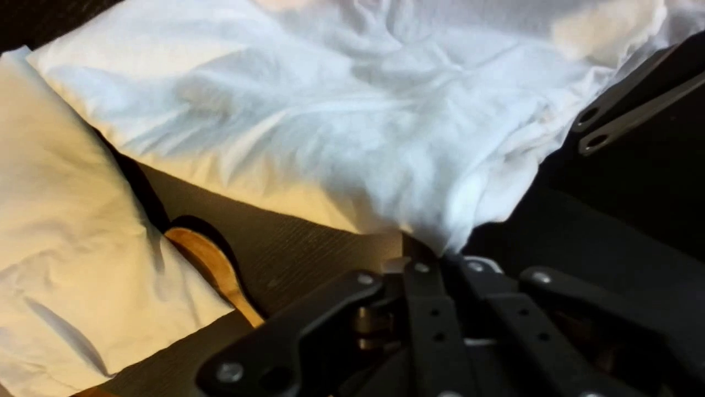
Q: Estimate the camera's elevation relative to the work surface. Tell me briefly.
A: The camera is 312 millimeters above the work surface.
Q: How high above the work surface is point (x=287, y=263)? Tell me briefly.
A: Relative to the work surface, the height of point (x=287, y=263) is 0 millimeters.
